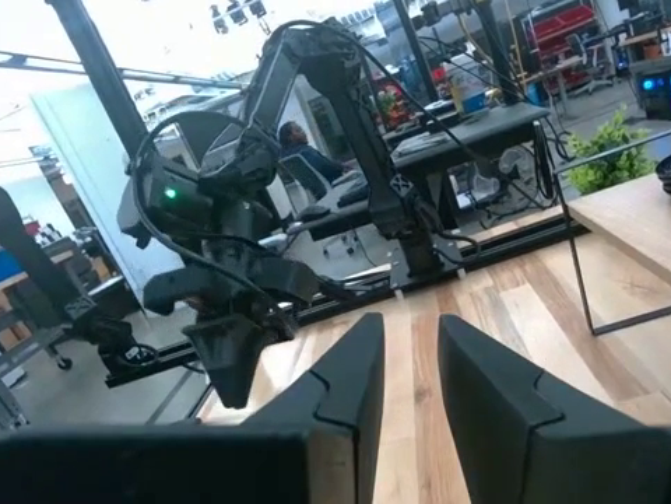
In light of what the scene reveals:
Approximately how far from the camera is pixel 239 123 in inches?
19.46

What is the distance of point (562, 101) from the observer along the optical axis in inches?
143.43

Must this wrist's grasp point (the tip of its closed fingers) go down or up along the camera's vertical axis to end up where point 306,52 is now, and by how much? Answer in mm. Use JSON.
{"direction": "up", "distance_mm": 273}

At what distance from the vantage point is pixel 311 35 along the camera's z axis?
0.579 meters

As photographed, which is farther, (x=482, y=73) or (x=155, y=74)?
(x=155, y=74)

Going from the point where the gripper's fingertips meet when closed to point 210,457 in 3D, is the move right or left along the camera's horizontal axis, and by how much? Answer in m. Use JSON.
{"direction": "left", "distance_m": 0.028}

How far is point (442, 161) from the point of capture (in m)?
1.093

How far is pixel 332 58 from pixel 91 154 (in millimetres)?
3400

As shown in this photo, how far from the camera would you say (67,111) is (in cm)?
337.3

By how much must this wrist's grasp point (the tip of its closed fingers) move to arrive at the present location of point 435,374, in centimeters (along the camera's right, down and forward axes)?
(9.4, 11.8, 38.8)

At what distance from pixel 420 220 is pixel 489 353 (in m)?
0.656

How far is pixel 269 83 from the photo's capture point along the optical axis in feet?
1.741

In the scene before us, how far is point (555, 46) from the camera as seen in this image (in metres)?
3.574

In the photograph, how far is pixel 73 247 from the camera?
3574mm

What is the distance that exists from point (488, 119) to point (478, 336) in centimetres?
127.6

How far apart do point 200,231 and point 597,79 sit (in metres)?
4.207

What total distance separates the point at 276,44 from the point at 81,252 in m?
3.565

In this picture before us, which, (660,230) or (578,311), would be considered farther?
(578,311)

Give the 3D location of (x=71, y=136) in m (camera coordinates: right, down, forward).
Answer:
(-1.914, -0.842, 3.402)

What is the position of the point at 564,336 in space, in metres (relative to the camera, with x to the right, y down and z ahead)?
(0.246, 0.091, 0.464)

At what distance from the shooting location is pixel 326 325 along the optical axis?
0.740 m

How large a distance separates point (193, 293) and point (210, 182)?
124mm

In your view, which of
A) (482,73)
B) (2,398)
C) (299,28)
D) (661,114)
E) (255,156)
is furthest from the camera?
(661,114)

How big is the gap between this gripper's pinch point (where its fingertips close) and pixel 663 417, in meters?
0.336

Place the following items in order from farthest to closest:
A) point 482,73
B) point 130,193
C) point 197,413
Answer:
point 482,73 > point 197,413 > point 130,193

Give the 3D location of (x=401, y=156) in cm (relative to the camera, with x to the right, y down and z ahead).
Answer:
(17.1, -24.4, 113.7)

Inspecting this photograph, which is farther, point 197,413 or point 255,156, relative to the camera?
point 197,413
